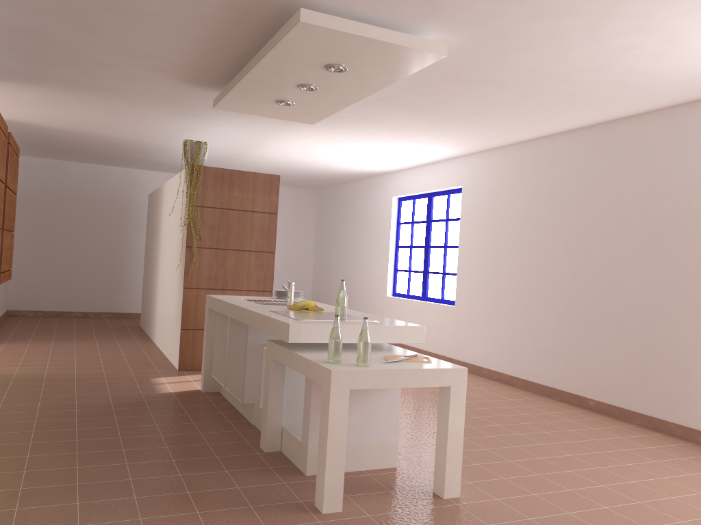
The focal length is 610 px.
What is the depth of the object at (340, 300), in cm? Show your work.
Edges: (343, 279), (341, 320)
Physical size: about 23.8 cm
Size in the image = sqrt((343 - 341)^2 + (320 - 279)^2) = 41 px
Depth = focal length * physical size / size in the image = 610 * 23.8 / 41 = 354.1 cm
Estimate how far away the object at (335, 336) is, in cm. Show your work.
Edges: (337, 314), (334, 363)
Physical size: about 23.5 cm
Size in the image = sqrt((337 - 334)^2 + (363 - 314)^2) = 49 px
Depth = focal length * physical size / size in the image = 610 * 23.5 / 49 = 292.6 cm
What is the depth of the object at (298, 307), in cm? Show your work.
Edges: (286, 306), (308, 308)
Physical size: about 14.4 cm
Size in the image = sqrt((308 - 286)^2 + (308 - 306)^2) = 22 px
Depth = focal length * physical size / size in the image = 610 * 14.4 / 22 = 399.3 cm
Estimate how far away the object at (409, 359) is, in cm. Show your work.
Edges: (385, 358), (431, 358)
Physical size: about 24.2 cm
Size in the image = 431 - 385 = 46 px
Depth = focal length * physical size / size in the image = 610 * 24.2 / 46 = 320.9 cm
